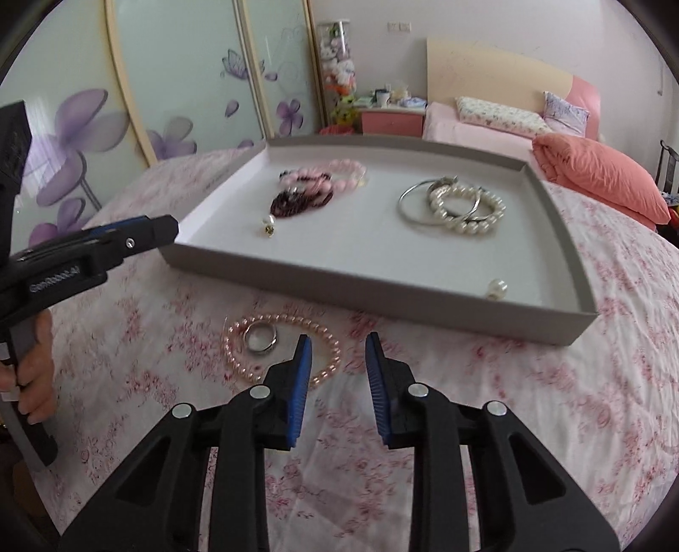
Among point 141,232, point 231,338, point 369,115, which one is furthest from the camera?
point 369,115

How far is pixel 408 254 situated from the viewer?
7.03 inches

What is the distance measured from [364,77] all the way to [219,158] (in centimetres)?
186.8

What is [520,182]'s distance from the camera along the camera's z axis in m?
0.219

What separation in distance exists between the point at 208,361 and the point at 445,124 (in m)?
1.571

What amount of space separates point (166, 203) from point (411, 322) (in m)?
0.340

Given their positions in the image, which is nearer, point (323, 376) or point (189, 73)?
point (323, 376)

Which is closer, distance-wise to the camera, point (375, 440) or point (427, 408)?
point (427, 408)

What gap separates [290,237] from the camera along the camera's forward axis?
20.4 centimetres

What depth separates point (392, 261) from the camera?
0.576 feet

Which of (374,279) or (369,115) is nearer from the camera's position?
(374,279)

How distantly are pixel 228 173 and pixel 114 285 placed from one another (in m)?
0.174

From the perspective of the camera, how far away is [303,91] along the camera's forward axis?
1.576 m

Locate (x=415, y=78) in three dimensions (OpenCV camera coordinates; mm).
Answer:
(571, -1479, 1492)

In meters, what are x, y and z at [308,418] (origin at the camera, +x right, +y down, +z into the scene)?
(-0.015, 0.069, 0.113)

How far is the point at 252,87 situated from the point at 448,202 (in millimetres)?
1466

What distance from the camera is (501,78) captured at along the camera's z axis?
1.182 meters

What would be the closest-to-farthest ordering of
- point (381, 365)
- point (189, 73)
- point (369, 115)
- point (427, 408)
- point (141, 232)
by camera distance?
point (427, 408) < point (381, 365) < point (141, 232) < point (189, 73) < point (369, 115)

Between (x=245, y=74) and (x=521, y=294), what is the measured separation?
61.26 inches

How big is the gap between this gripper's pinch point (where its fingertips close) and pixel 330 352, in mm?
11

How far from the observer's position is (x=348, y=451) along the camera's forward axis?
0.101 m

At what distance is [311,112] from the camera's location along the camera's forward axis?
176.0 cm

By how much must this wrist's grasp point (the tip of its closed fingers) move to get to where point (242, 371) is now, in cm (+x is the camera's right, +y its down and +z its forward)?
(-5.5, 1.6, 0.2)

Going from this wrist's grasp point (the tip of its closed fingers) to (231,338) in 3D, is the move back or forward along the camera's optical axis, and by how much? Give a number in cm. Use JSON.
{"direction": "forward", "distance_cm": 1.9}

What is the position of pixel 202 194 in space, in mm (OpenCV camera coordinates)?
(-137, -81, 227)

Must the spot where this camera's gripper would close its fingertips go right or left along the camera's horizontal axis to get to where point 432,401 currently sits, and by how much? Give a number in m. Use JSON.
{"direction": "right", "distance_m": 0.025}

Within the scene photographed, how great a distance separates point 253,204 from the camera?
24.7 centimetres
